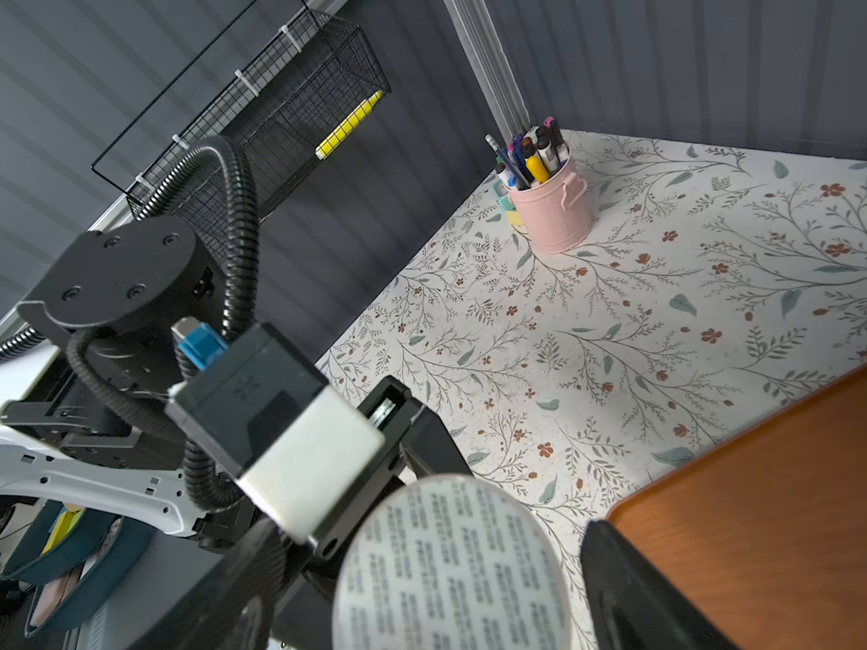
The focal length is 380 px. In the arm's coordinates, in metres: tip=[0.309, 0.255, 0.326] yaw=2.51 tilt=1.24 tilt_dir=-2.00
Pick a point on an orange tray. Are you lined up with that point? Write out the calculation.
Orange tray: pixel (821, 534)
Going straight down, the gripper lands at: (635, 643)
Offset right in the picture ≈ 0.144 m
Offset up in the picture ≈ 0.053 m
Picture right, in the arm's axes = (cos(yaw), sin(yaw)) = (cos(2.51), sin(2.51)) = (-0.807, 0.590)
Picture up, in the arm's axes = (-sin(yaw), cos(yaw)) = (-0.590, -0.807)
Move = offset right · picture right + offset up · picture up = 0.144 · (-0.807, 0.590) + 0.053 · (-0.590, -0.807) = (-0.147, 0.042) m
Goal = tip + move = (0.309, 0.255) + (-0.147, 0.042) = (0.162, 0.297) m
Length of the move = √((-0.147)² + 0.042²) = 0.153 m
Lined up (within 0.02 m)? 0.153 ≥ 0.02, so no
